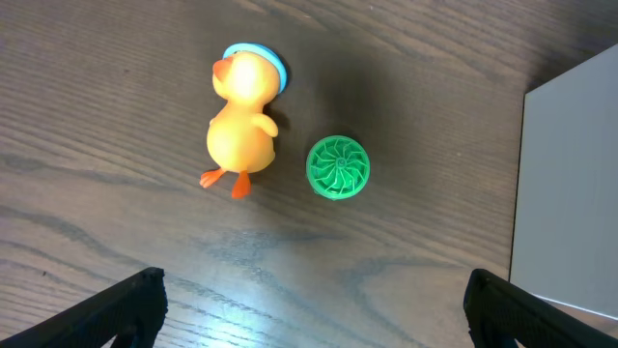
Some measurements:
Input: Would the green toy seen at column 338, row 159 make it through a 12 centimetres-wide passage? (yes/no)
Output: yes
